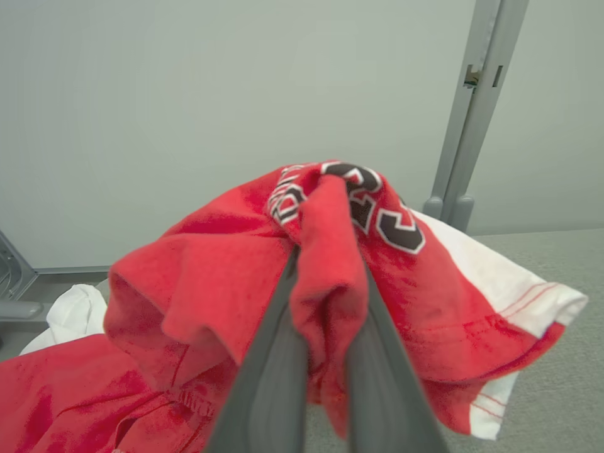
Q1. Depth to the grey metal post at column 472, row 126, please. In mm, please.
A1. 535 millimeters

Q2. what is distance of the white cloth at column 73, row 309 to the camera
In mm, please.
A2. 303 millimeters

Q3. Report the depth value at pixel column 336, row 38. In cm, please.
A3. 44.9 centimeters

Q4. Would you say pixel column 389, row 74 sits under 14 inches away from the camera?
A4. no

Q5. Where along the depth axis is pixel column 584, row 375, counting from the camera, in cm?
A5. 22.5 centimeters

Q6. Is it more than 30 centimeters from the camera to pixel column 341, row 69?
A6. yes

